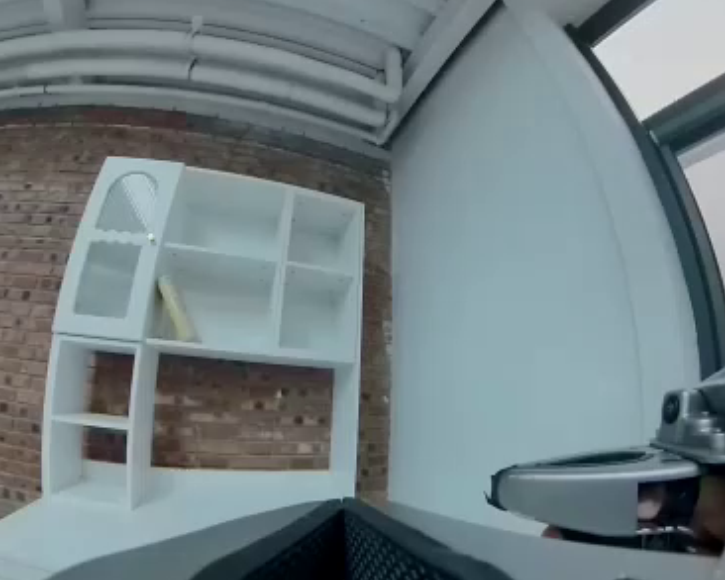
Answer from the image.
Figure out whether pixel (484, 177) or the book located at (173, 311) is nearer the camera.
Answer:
book located at (173, 311)
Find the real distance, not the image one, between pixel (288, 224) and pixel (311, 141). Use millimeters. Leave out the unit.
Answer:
857
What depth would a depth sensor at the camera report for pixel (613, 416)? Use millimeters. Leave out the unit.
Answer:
529
